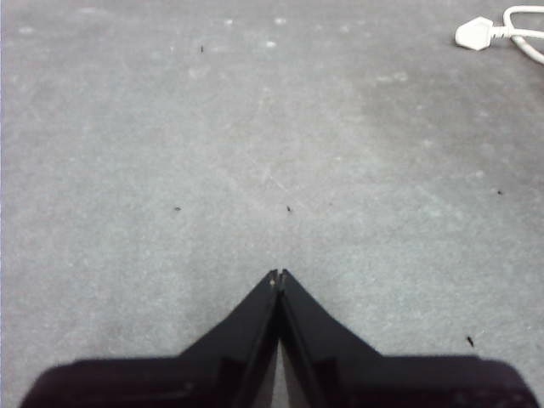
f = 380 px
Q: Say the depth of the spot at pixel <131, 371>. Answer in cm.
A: 5.5
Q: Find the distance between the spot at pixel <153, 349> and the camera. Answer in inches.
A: 7.3
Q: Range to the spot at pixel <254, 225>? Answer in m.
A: 0.242
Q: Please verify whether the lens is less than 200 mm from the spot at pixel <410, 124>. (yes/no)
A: no
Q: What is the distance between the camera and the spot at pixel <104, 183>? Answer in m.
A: 0.268
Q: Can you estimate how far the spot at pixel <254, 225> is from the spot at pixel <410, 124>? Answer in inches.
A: 6.7
